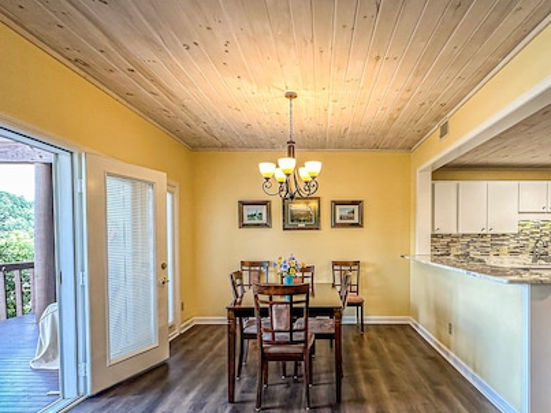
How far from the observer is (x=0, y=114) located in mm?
2552

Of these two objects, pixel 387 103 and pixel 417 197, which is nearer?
pixel 387 103

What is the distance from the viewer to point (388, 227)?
5519 mm

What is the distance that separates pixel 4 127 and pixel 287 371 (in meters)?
2.93

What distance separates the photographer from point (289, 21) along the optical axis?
2.41 m

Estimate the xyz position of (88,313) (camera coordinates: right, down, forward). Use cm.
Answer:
(-152, 91, 325)

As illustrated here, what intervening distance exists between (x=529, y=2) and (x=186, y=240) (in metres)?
4.82

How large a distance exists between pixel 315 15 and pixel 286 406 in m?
2.72

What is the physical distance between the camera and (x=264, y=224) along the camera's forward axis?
5782 millimetres

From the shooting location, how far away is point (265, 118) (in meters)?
4.35

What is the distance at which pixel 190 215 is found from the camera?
230 inches

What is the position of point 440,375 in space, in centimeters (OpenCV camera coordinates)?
(158, 161, 321)

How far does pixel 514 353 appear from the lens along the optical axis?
2.37 m

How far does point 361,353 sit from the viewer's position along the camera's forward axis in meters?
3.97

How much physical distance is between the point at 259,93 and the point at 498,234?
4402 millimetres

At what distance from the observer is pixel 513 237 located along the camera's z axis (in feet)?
18.2

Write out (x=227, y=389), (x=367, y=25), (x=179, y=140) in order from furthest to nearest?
(x=179, y=140) > (x=227, y=389) > (x=367, y=25)

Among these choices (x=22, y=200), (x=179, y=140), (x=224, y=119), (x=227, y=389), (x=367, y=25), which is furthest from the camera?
(x=22, y=200)

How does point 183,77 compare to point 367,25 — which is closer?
point 367,25

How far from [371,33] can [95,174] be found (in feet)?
8.09

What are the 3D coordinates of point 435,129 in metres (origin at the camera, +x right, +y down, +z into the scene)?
(1.94, -0.91, 4.41)

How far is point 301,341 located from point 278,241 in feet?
9.51

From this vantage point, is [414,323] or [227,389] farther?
[414,323]
